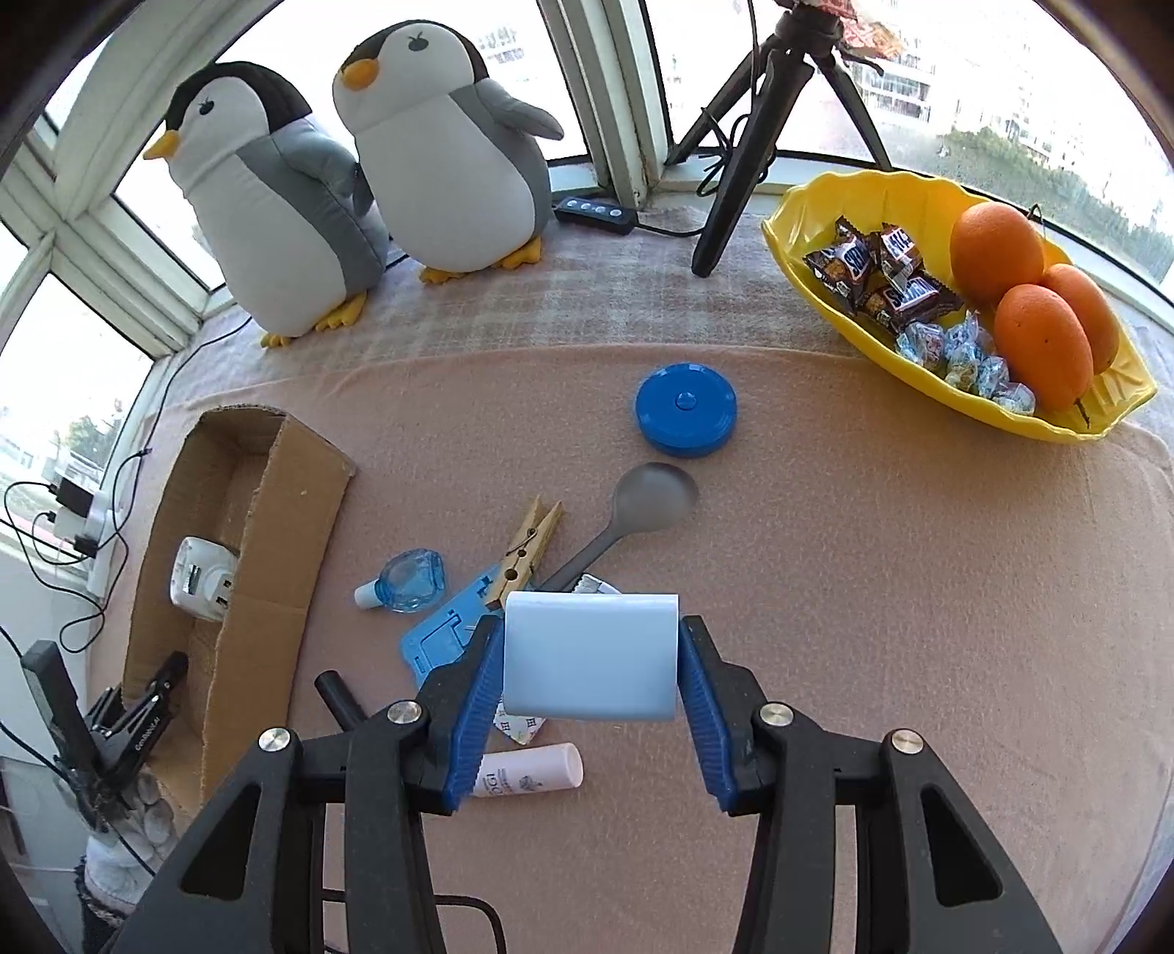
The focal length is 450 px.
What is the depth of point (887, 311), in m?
0.192
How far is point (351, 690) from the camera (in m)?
0.213
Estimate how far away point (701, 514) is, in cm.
20.4
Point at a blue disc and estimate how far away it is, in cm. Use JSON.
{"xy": [687, 409], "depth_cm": 21.0}
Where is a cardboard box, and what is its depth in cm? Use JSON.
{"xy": [258, 505], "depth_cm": 18.9}
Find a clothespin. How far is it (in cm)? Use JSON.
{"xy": [536, 531], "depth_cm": 20.4}
